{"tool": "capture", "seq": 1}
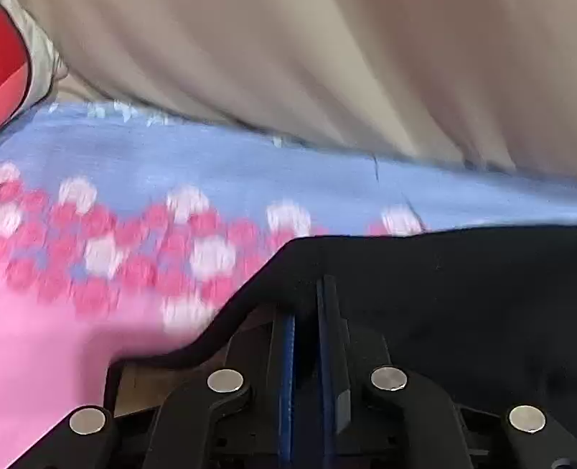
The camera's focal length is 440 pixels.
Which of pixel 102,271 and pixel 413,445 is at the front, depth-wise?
pixel 413,445
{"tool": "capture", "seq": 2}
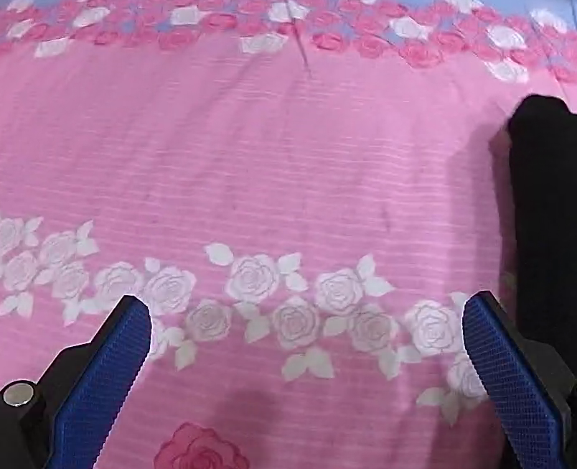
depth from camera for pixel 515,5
13.9in
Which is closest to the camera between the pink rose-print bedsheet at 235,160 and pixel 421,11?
the pink rose-print bedsheet at 235,160
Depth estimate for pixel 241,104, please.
10.7in
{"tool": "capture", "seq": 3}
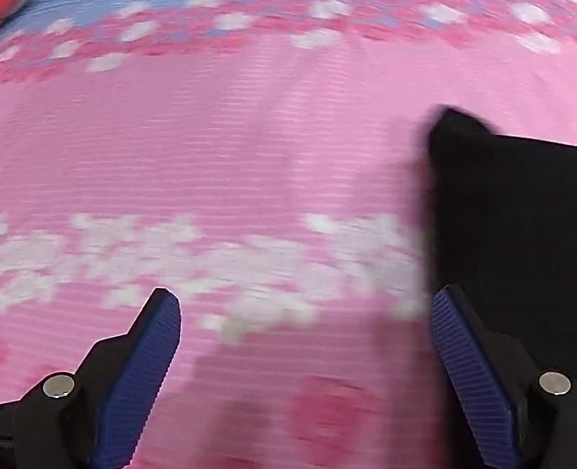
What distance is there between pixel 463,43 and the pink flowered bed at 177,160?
9.4in
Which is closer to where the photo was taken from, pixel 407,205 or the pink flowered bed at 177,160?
pixel 407,205
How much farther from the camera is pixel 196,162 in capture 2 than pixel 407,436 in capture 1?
7.0in
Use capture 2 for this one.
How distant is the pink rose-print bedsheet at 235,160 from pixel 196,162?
0.9in
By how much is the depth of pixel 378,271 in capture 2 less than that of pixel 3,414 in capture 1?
1.7in
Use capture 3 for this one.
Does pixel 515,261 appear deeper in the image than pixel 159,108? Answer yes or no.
no
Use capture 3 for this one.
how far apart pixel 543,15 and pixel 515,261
11.7in
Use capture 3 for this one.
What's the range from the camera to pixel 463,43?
12.3in
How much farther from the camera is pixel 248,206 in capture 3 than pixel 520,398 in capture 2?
6.4in
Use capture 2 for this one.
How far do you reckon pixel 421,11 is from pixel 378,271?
10.6in
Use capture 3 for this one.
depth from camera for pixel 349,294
8.0in
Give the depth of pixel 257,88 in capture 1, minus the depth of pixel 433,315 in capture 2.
7.9in
